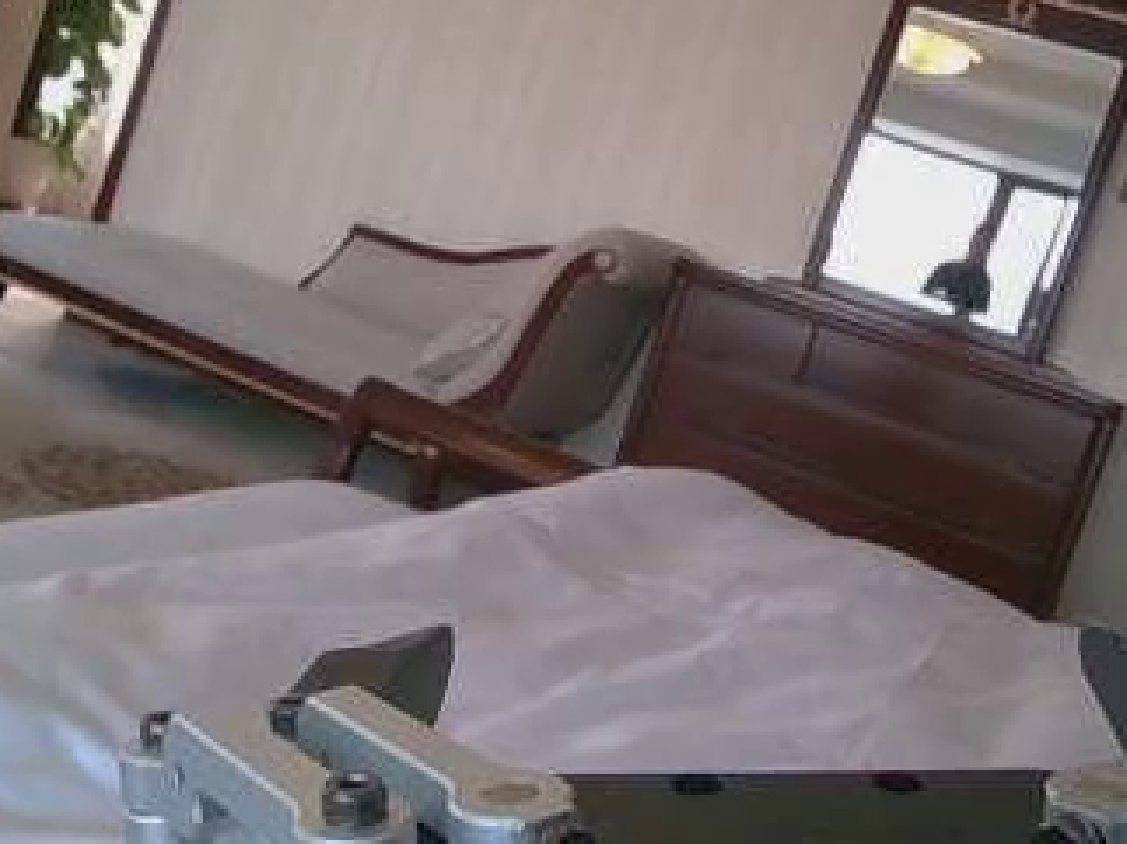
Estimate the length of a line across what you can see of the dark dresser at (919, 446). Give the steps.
True size ≈ 110.6 cm
Opposite edges: (656, 348), (1086, 508)
Size in pixels = √((1086 − 656)² + (508 − 348)²) = 459 px
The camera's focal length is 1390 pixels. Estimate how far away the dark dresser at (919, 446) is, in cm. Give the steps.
Depth = focal length × true size / size in pixels = 1390 × 110.6 / 459 = 334.9 cm
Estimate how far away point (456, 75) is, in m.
4.17
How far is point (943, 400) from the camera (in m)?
3.28
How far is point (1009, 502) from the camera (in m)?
3.23
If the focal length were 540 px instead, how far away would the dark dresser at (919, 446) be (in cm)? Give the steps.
Depth = focal length × true size / size in pixels = 540 × 110.6 / 459 = 130.1 cm
